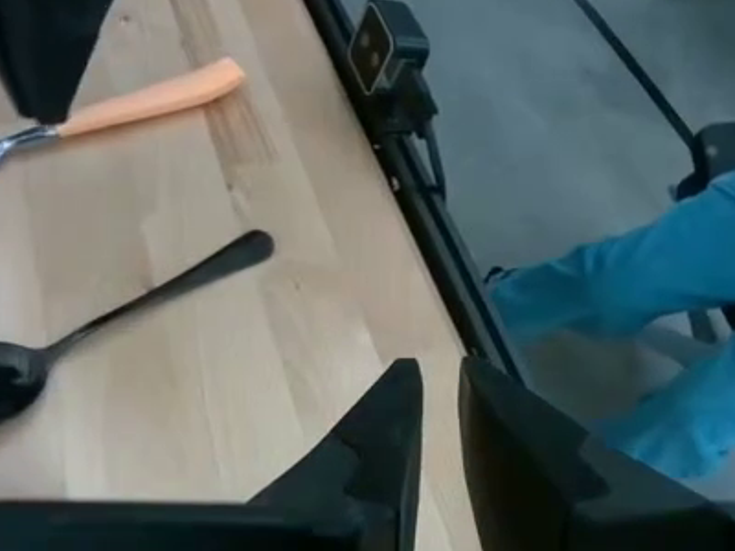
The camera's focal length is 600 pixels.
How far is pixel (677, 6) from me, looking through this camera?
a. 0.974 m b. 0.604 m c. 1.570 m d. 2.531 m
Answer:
d
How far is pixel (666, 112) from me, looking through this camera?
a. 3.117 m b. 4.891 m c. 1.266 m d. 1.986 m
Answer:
d
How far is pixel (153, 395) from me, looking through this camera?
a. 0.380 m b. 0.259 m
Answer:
b
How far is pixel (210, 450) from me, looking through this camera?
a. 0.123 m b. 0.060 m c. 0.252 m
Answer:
c
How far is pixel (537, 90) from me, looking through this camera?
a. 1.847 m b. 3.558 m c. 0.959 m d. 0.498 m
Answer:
a
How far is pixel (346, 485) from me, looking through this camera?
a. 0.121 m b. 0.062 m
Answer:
b
